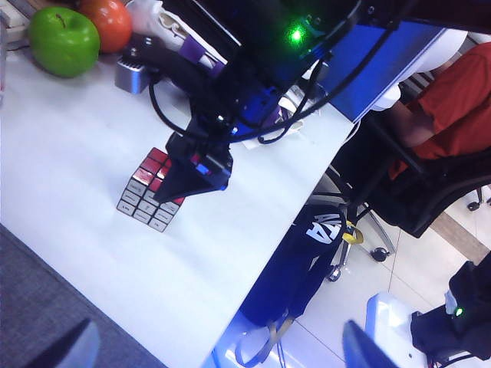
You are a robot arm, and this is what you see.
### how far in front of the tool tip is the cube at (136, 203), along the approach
Close to 9.8 in.

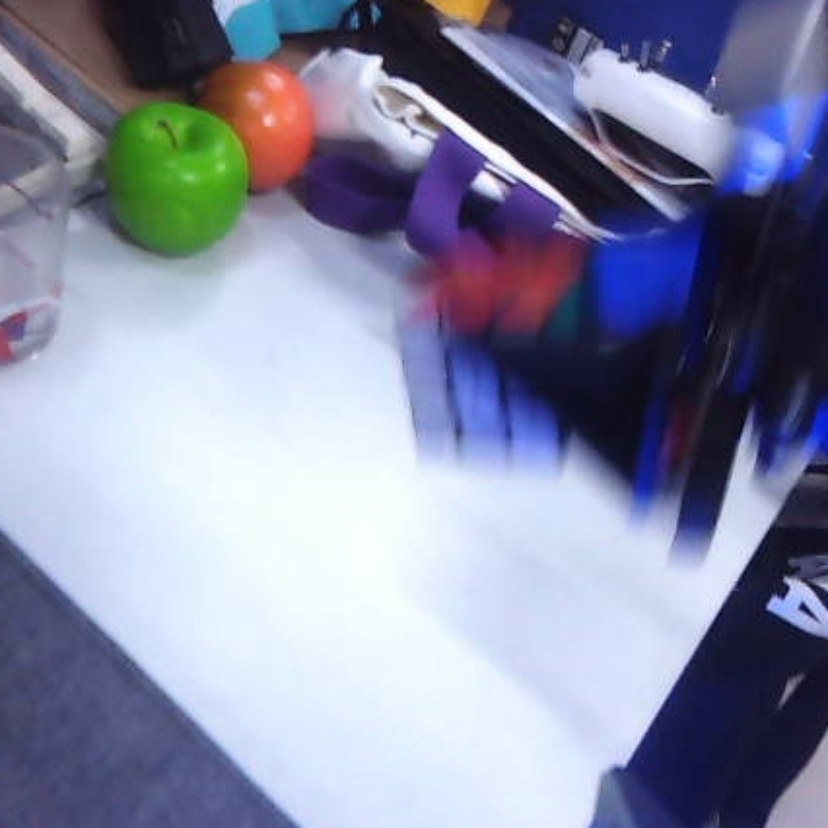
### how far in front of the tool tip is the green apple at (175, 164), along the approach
Close to 16.3 in.

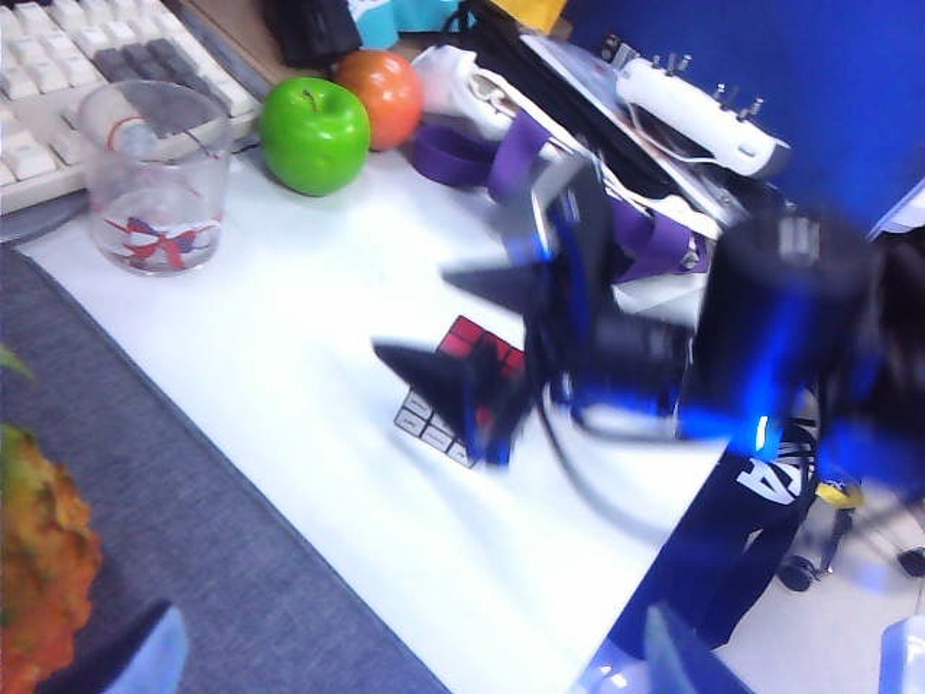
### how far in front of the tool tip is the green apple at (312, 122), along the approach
Close to 16.2 in.

